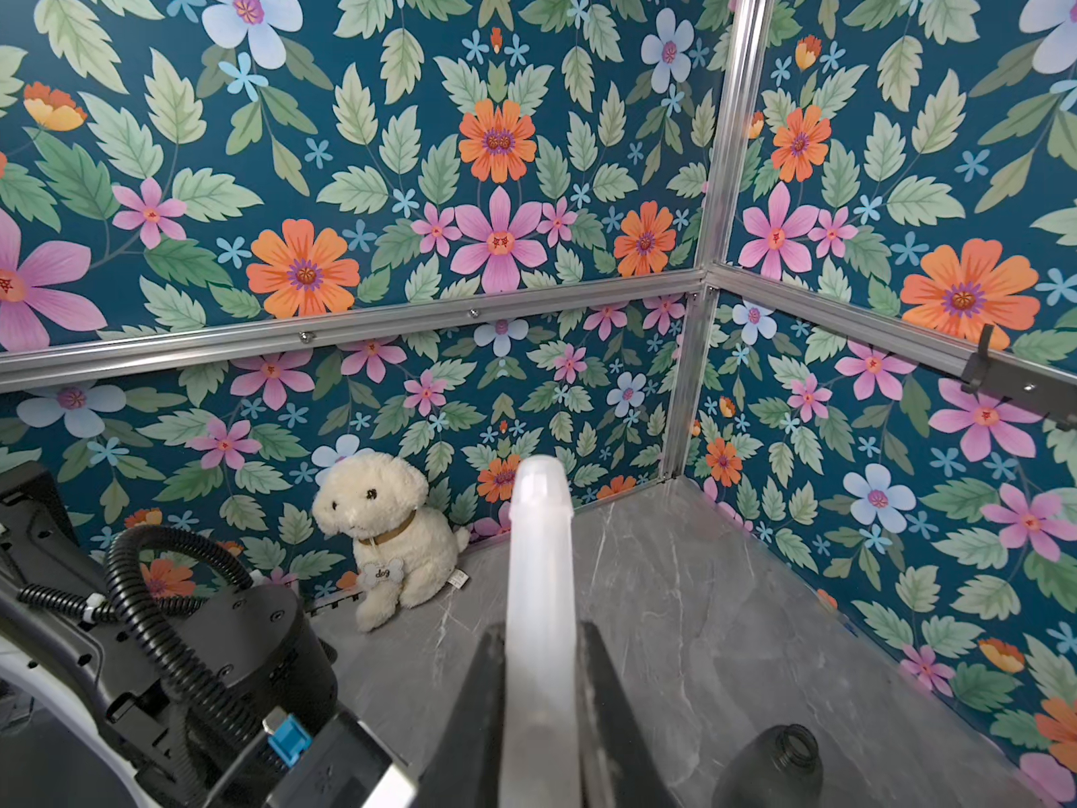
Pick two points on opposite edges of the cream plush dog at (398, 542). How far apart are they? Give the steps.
Actual size ≈ 21.7 cm
Edges: (363, 454), (422, 602)
Apparent size = √((422 − 363)² + (602 − 454)²) = 159 px
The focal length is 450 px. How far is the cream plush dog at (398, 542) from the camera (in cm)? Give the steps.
Depth = focal length × actual size ÷ apparent size = 450 × 21.7 ÷ 159 = 61.4 cm
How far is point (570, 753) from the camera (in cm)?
6.3
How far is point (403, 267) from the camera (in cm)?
58.3
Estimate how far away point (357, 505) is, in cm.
61.5
